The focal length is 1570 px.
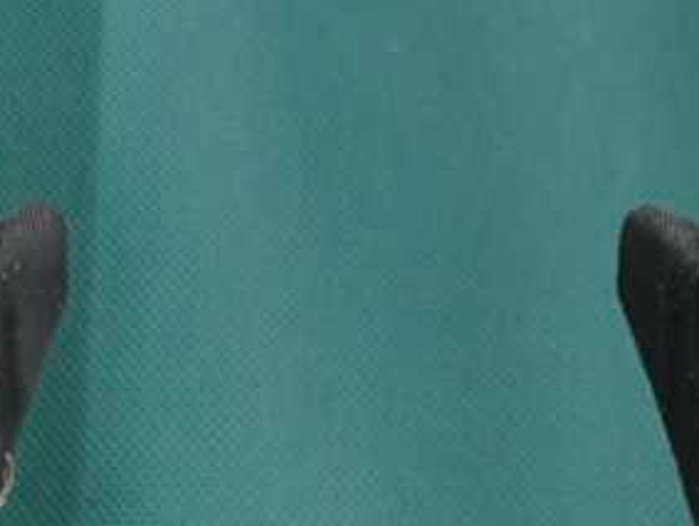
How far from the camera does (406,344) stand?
0.248 m

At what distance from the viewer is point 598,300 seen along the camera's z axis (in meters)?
0.250

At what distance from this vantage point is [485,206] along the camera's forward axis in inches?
9.95

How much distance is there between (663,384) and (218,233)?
0.357 ft

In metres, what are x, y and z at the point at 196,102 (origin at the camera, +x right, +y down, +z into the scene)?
(-0.025, -0.026, 0.254)

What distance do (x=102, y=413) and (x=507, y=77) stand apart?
0.277ft

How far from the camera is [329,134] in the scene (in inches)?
9.99

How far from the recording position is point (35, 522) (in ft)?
0.786

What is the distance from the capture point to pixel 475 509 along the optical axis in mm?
243

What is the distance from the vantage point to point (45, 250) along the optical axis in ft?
0.514

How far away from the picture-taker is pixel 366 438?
24.4 centimetres

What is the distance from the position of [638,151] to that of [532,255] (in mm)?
25

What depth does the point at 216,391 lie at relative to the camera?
0.245m

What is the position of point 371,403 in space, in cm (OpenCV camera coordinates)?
(0.3, 2.2, 24.6)

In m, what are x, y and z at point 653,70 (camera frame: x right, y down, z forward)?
(0.050, -0.032, 0.258)

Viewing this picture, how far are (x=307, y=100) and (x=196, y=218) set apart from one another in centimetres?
2.7

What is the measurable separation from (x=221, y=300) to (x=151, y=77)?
39 millimetres

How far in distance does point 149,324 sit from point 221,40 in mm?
48
